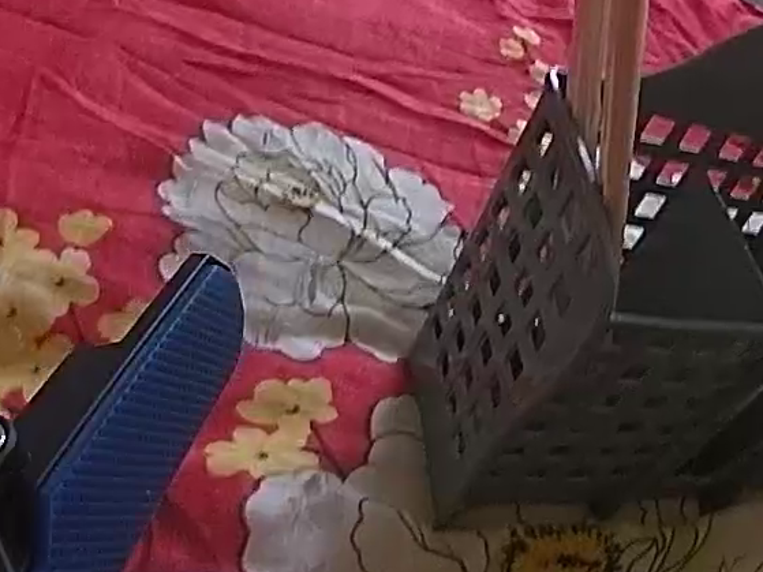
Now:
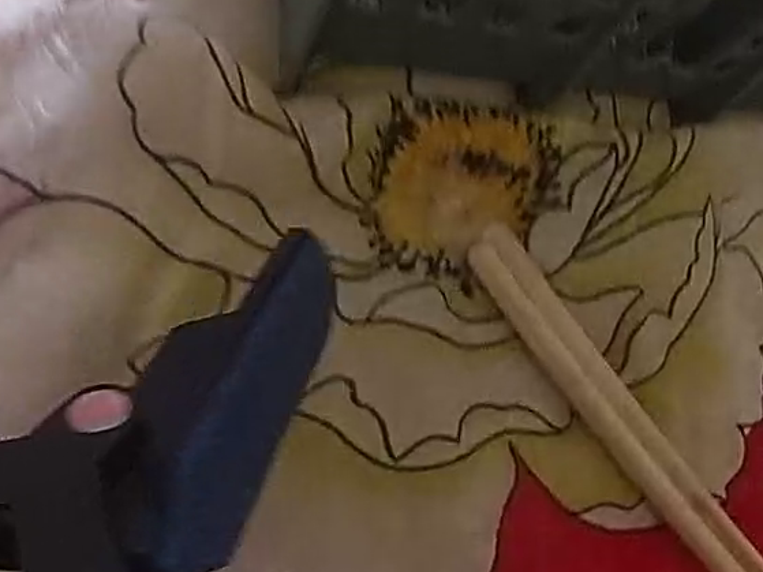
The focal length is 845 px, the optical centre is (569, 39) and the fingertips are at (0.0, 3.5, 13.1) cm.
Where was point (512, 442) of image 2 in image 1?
out of view
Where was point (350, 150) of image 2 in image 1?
[487, 562]
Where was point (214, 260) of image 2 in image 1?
out of view
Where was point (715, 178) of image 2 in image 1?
[728, 547]
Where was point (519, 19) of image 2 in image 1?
[588, 473]
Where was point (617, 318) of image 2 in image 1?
out of view
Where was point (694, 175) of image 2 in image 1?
[712, 549]
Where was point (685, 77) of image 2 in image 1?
[705, 482]
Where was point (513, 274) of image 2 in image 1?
out of view
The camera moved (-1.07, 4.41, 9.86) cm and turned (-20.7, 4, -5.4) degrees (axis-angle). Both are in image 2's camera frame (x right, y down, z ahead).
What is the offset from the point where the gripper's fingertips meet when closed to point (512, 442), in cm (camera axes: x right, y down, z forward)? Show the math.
Match in image 1: out of view, so can't triangulate
Depth ≈ 13.2 cm
Right of the camera ≈ -1.0 cm
Down from the camera ≈ 6.9 cm
From the fingertips = (right, down, depth) - fingertips = (-1.0, 6.9, 13.2) - (0.0, 3.5, 13.1) = (-1.0, 3.4, 0.1) cm
Is that point where the fingertips would close? no
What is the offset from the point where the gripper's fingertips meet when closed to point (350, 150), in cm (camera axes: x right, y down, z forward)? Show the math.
Match in image 1: (487, 562)
Lens distortion: too large to triangulate
Depth ≈ 14.4 cm
Right of the camera ≈ -3.9 cm
Down from the camera ≈ 2.0 cm
From the fingertips = (right, down, depth) - fingertips = (-3.9, 2.0, 14.4) - (0.0, 3.5, 13.1) = (-3.9, -1.5, 1.3) cm
Is that point where the fingertips would close? no
